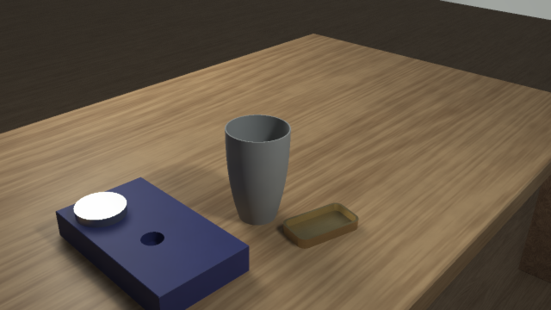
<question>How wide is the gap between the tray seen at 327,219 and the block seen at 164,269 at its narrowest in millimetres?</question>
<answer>58</answer>
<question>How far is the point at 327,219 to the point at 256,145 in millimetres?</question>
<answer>121</answer>
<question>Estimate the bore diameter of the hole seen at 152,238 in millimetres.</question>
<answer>21</answer>
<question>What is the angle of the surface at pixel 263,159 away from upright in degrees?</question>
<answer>2</answer>
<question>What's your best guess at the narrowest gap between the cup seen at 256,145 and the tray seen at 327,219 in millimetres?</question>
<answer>14</answer>
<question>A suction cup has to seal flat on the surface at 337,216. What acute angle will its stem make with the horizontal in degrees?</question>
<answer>89</answer>
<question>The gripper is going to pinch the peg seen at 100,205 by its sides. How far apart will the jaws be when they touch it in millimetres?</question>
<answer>48</answer>
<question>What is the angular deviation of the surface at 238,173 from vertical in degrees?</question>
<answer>4</answer>
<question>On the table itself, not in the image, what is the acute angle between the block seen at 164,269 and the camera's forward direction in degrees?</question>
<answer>46</answer>
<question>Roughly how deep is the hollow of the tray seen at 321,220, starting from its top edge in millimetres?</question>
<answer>8</answer>
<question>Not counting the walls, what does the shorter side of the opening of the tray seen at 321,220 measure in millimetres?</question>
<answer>34</answer>
